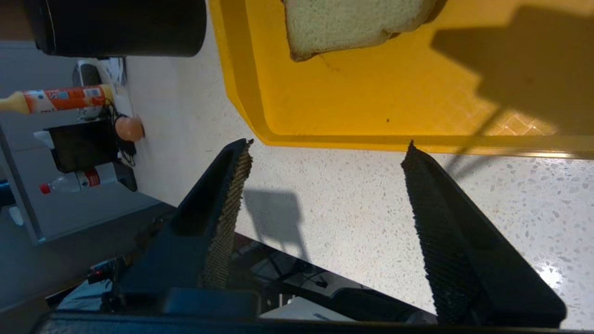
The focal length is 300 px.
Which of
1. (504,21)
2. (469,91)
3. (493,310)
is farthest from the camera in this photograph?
(469,91)

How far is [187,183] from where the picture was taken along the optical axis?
0.599 m

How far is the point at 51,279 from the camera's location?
1562 millimetres

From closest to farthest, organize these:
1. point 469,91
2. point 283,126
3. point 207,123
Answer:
1. point 469,91
2. point 283,126
3. point 207,123

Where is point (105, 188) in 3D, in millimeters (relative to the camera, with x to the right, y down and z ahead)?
(-1003, 114, 1560)

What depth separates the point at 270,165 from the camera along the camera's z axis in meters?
0.403

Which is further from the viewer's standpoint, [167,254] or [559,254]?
[559,254]

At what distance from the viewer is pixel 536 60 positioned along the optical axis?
18.7 centimetres

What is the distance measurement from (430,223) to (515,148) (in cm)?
14.3

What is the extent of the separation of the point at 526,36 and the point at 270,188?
317 mm

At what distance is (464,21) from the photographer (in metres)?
0.206

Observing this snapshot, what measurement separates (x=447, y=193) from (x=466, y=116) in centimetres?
15.0

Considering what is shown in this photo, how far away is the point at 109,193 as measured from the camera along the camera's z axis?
1.590m

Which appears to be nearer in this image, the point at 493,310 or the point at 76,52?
the point at 493,310

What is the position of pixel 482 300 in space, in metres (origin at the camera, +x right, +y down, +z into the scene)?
(0.043, 0.031, 0.069)

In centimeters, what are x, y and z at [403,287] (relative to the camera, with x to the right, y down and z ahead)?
(11.1, 12.5, 30.9)

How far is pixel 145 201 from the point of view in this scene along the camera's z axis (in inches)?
67.73

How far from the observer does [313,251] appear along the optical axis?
393 millimetres

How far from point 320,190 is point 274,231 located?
12.6 centimetres

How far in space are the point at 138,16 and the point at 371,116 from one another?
1.076ft

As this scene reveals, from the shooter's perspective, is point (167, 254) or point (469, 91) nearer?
point (167, 254)

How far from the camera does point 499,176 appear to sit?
220mm

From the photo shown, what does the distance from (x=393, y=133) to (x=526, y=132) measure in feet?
0.316
